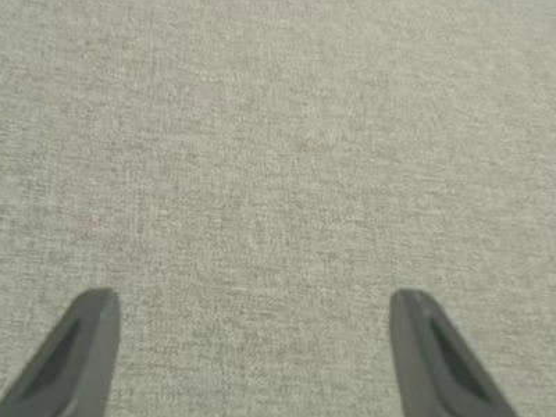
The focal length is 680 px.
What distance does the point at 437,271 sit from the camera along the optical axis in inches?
7.72

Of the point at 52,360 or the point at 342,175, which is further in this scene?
the point at 342,175

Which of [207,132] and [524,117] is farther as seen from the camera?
[524,117]

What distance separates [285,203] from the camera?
0.649ft

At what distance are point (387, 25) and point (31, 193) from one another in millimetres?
180

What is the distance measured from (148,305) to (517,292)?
0.108 metres

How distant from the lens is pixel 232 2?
0.907 ft

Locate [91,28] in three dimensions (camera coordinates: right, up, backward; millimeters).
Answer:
(-64, 62, -235)

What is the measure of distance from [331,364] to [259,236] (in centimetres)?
4.2

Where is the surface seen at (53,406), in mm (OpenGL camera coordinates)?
(-27, -24, -80)

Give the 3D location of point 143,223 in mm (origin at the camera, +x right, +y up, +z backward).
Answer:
(-35, -4, -178)

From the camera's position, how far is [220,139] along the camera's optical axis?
0.688ft

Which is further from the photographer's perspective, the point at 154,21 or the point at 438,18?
the point at 438,18

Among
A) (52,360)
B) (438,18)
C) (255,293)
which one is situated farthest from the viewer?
(438,18)

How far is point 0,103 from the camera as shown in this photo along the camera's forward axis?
19.5cm

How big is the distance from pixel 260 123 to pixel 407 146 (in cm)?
5.2

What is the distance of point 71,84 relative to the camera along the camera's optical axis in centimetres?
21.0

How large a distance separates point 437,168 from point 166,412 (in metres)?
0.129

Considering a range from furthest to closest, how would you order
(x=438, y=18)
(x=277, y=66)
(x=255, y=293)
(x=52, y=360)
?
(x=438, y=18), (x=277, y=66), (x=255, y=293), (x=52, y=360)

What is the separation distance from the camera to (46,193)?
0.176m

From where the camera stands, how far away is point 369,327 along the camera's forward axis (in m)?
0.175

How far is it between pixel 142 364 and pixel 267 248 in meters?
0.051

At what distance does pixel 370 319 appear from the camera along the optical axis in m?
0.177
